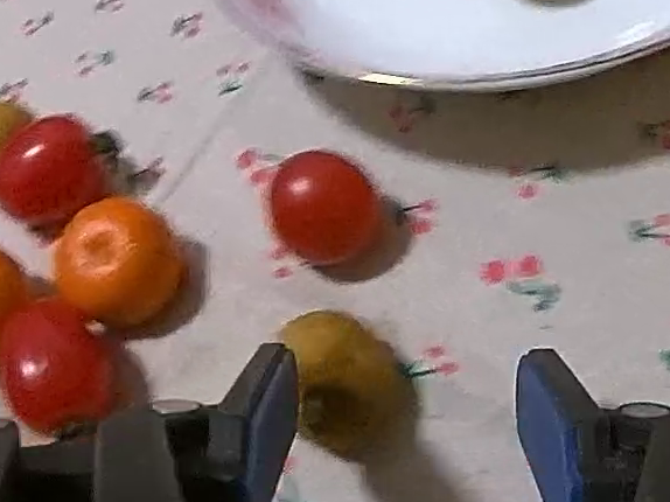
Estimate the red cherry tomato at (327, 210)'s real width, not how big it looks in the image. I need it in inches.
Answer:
1.2
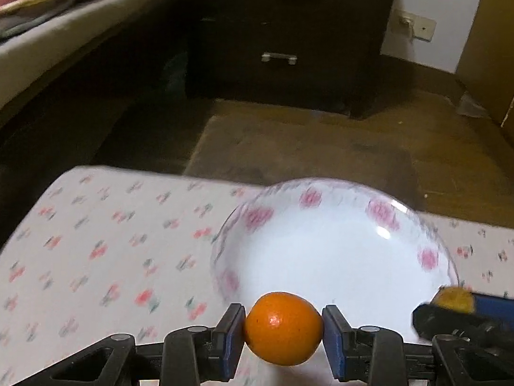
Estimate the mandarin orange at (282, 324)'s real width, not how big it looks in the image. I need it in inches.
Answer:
1.2
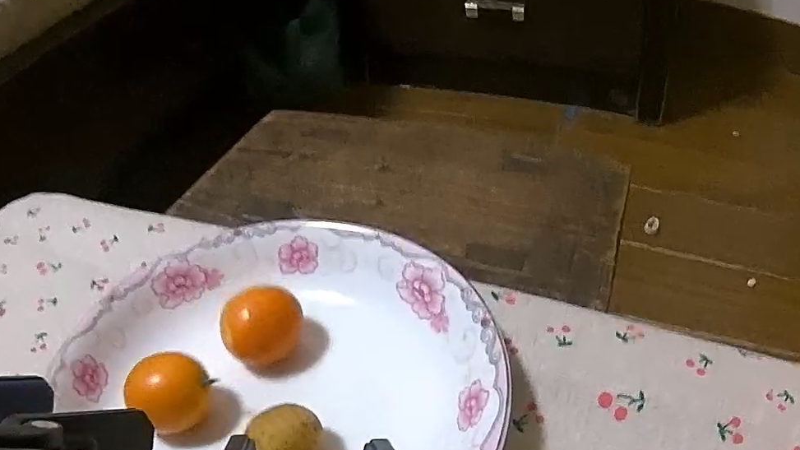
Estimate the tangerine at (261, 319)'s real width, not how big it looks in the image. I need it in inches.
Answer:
1.3
